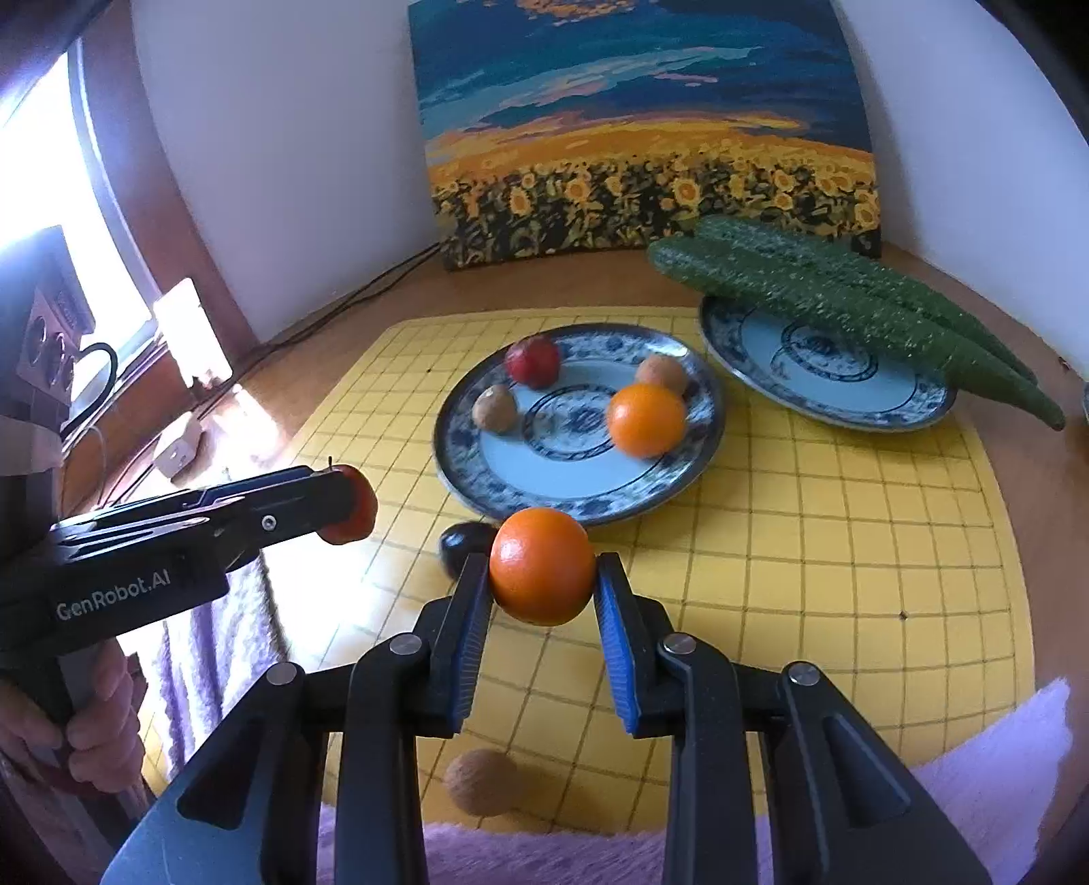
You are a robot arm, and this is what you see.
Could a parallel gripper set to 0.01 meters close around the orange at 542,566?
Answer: nope
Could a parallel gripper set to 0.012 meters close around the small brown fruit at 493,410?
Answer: nope
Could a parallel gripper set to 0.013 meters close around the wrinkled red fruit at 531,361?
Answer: nope
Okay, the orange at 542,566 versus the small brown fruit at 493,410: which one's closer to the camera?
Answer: the orange
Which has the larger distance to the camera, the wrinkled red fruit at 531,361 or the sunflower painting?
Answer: the sunflower painting
